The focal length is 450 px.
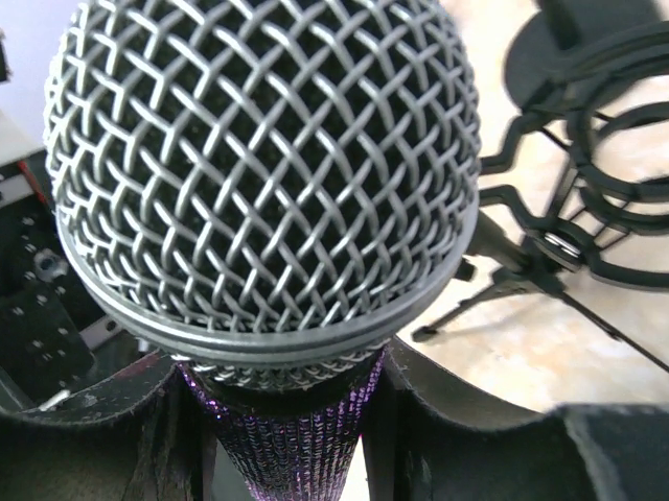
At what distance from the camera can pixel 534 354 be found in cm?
32.9

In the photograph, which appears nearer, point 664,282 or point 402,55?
point 402,55

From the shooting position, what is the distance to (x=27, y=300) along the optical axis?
0.18m

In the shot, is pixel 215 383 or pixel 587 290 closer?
pixel 215 383

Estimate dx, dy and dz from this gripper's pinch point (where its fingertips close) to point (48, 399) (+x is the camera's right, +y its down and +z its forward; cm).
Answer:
(-11.0, 4.3, 3.8)

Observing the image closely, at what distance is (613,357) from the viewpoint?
0.30 meters

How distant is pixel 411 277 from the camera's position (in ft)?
0.21

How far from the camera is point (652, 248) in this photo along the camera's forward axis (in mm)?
303

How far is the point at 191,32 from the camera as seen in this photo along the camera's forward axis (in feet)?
0.16

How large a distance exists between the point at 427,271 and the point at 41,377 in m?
0.19

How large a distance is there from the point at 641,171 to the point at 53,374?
0.37m

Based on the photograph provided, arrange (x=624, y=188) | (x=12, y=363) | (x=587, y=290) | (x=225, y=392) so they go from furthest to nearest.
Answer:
(x=587, y=290), (x=12, y=363), (x=624, y=188), (x=225, y=392)

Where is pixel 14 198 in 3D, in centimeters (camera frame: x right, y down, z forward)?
(-13.9, -2.3, 18.6)

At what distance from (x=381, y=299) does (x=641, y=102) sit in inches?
14.21

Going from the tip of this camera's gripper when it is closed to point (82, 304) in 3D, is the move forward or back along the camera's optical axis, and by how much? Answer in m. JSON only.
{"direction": "forward", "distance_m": 0.061}

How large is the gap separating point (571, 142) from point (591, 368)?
20.0 centimetres

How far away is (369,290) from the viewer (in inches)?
2.40

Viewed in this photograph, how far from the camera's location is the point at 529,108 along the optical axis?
18.2 cm

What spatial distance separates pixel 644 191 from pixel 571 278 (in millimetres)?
199

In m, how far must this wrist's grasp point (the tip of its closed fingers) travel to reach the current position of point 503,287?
0.20

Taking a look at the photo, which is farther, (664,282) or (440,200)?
(664,282)

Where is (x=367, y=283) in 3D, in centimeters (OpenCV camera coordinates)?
(0.4, 0.4, 6.0)

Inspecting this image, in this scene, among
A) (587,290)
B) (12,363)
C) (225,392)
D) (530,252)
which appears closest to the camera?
(225,392)

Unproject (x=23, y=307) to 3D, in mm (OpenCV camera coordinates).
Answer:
(-133, 24, 183)

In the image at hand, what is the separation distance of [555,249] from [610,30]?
0.27m

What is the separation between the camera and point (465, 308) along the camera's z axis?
0.34 meters

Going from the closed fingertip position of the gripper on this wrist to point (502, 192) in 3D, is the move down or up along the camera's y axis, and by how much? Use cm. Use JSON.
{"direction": "up", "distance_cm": 4.4}
